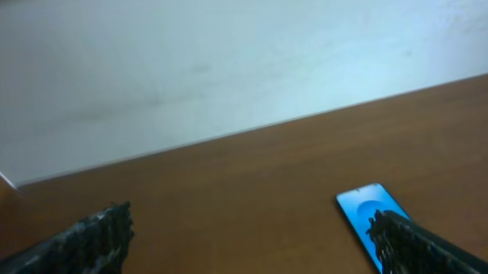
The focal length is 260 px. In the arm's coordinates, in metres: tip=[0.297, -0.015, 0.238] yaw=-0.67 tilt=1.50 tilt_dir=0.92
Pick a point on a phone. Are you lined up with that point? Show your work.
Phone: at (368, 198)
Where the gripper would land if lowered vertically: below the image
Gap right in the image ≈ 0.115 m
Gap up in the image ≈ 0.217 m
Image right, in the arm's axes = (cos(yaw), sin(yaw)) = (cos(-0.67), sin(-0.67)) = (0.784, -0.621)
Image up, in the arm's axes = (-sin(yaw), cos(yaw)) = (0.621, 0.784)
Move = gap right * image right + gap up * image up = 0.115 * (0.784, -0.621) + 0.217 * (0.621, 0.784) = (0.225, 0.099) m
Goal = tip + move = (0.297, -0.015) + (0.225, 0.099) = (0.522, 0.084) m
Distance to move = sqrt(0.225^2 + 0.099^2) = 0.246 m
Lined up (within 0.02 m)? 0.246 >= 0.02, so no
